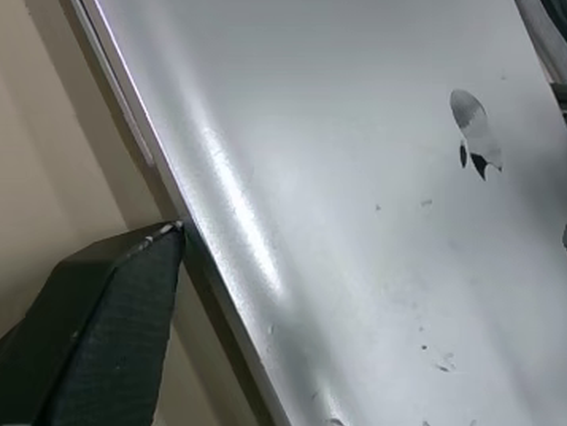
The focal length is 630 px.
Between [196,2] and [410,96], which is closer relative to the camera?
[196,2]

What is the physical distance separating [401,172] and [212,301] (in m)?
0.053

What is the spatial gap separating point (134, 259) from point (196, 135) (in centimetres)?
2.5

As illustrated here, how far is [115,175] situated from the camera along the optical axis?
0.324 feet

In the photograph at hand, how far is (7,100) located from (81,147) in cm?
1.2

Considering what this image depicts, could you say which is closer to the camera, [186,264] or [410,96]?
[186,264]

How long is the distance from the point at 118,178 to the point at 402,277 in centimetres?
5.9

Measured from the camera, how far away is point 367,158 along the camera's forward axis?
0.415ft

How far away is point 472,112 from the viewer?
0.169m

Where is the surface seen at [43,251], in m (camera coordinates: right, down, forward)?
(-0.034, 0.005, 0.091)

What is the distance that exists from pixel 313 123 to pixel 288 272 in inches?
1.20

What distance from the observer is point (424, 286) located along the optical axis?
12.9 centimetres

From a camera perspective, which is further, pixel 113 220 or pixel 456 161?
pixel 456 161

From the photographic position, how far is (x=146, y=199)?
0.098 metres

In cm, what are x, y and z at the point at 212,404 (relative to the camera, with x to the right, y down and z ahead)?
(-1.1, 3.1, 10.3)

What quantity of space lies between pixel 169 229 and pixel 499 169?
0.359ft

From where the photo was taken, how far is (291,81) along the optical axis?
0.383ft

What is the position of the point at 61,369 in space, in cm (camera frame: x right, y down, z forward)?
(-2.2, 1.5, 6.4)

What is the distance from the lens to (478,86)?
0.179 m

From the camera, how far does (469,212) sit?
0.150 metres

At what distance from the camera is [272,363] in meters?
0.100
